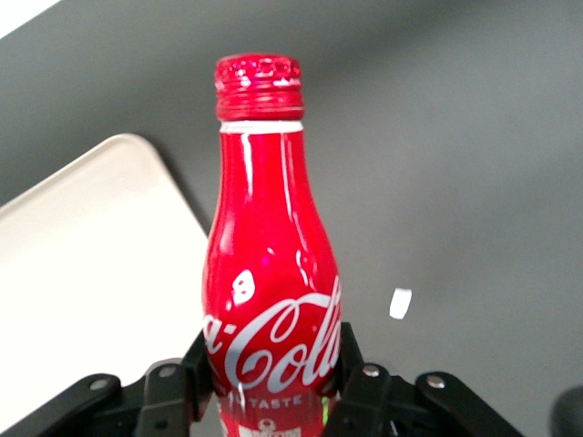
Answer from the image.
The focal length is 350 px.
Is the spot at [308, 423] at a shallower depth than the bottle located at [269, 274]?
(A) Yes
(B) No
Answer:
B
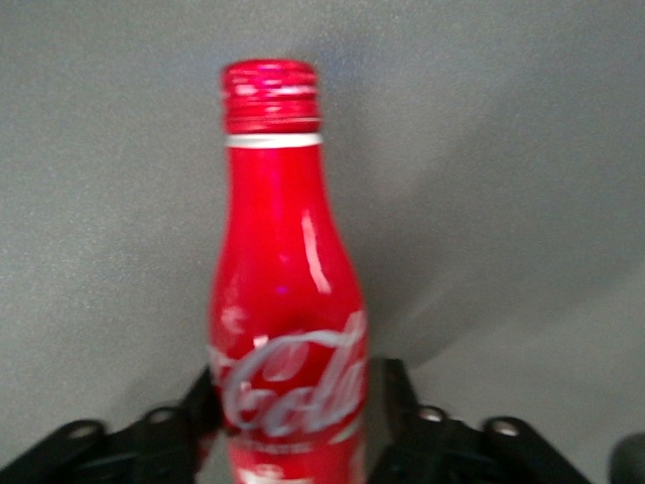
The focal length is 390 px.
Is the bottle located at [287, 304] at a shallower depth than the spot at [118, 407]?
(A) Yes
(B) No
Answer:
A
